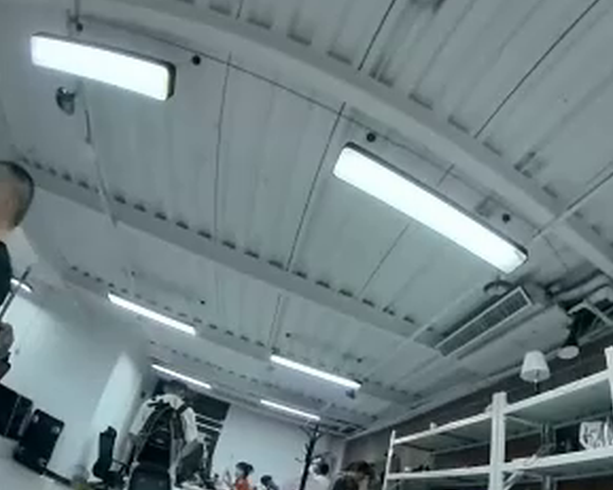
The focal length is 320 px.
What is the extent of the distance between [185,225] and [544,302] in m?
3.29

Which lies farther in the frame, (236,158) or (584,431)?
(236,158)

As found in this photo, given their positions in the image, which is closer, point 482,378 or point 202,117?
point 202,117

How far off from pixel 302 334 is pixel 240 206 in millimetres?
1991

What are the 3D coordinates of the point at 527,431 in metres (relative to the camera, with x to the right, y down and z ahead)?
(1.806, 1.539, 1.938)

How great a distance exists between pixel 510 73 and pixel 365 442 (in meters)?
5.76

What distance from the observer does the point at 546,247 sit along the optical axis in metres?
1.93

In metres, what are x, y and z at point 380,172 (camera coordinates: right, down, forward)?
(0.365, -0.384, 1.698)

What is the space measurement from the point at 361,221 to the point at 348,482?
2.56 m

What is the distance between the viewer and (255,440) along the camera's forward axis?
16.002 feet

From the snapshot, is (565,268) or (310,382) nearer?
(565,268)

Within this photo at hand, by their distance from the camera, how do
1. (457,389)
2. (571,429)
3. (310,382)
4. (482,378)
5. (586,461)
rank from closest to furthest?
(586,461)
(571,429)
(482,378)
(457,389)
(310,382)

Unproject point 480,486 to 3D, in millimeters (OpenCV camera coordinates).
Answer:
(1589, 2371, 2222)

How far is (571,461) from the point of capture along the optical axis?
1011mm

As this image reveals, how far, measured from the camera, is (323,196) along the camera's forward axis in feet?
8.24

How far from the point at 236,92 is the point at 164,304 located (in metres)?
3.56

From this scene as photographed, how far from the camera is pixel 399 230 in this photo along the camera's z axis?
2452 millimetres

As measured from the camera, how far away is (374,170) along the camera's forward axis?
1706 millimetres

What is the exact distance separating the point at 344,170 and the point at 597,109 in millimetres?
1405

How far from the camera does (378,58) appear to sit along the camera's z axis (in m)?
1.70

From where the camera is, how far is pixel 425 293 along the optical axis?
2.84 m

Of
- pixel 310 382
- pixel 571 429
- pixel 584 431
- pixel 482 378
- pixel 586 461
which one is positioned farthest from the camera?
pixel 310 382

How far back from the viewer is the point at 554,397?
4.586 feet
